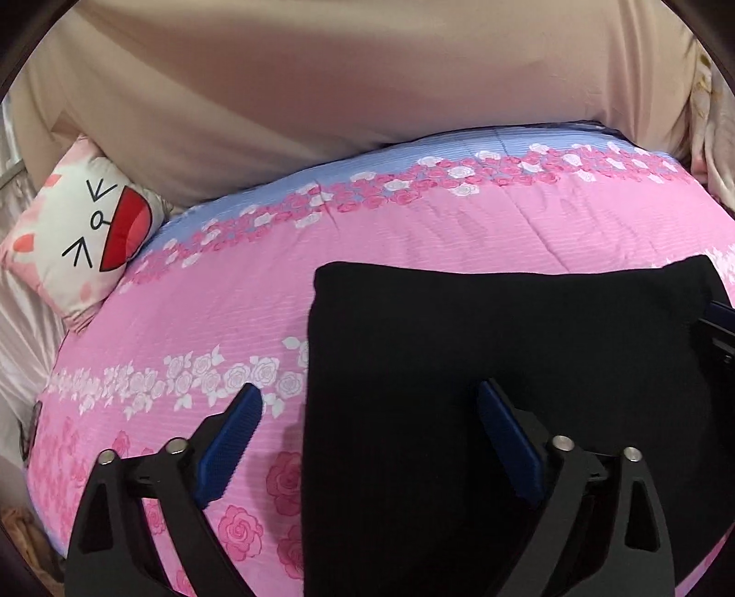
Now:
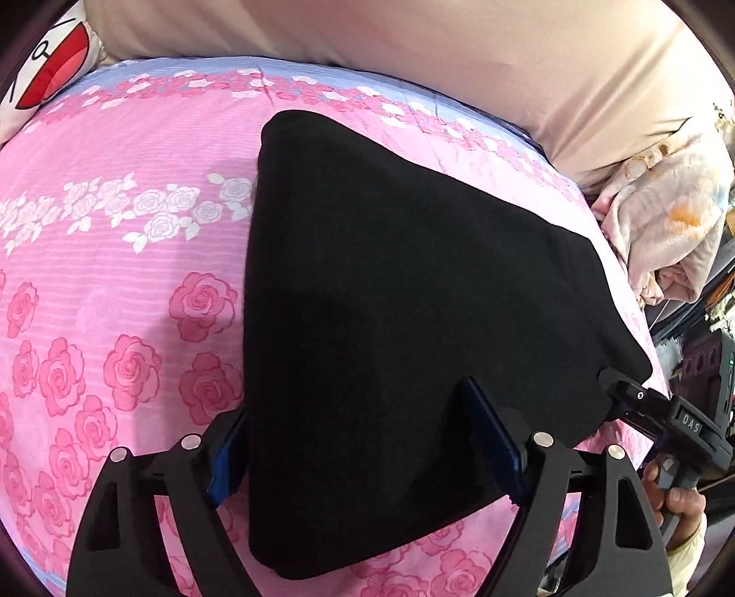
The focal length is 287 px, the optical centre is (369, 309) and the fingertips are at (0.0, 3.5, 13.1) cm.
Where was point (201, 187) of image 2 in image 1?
[280, 356]
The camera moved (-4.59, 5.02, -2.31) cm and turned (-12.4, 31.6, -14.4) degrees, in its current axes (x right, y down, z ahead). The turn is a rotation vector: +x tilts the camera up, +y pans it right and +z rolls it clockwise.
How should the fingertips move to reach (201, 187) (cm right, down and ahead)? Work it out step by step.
Same point in image 1: (280, 356)
Lens distortion: too large to triangulate
Depth ≈ 15.7 cm
Right of the camera ≈ -11.4 cm
Down from the camera ≈ -8.3 cm
Offset = (right, down, depth) − fingertips = (-11.4, -8.3, 15.7) − (0.0, 3.5, 13.1) = (-11.4, -11.8, 2.6) cm
If I closed now, would that point be between the fingertips? no
